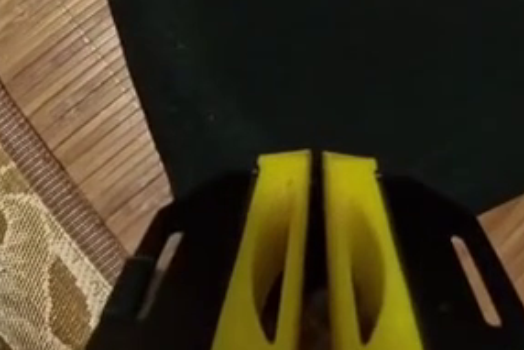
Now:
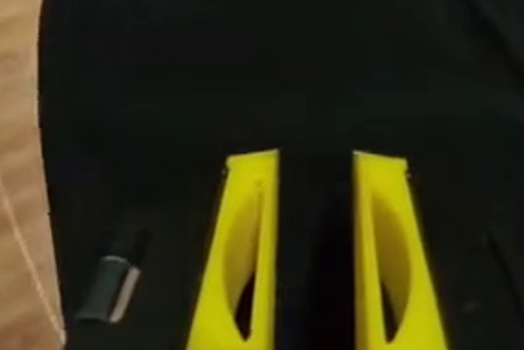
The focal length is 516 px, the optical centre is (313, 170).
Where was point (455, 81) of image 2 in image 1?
out of view
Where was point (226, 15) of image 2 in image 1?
out of view
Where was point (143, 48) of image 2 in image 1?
out of view
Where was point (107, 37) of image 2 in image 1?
out of view
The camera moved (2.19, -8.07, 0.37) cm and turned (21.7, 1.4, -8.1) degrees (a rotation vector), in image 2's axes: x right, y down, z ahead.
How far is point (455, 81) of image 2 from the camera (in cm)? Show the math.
Match in image 1: out of view, so can't triangulate
Depth by eye ≈ 40.3 cm
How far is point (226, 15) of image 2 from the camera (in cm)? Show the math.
Match in image 1: out of view, so can't triangulate
Depth by eye ≈ 38.4 cm
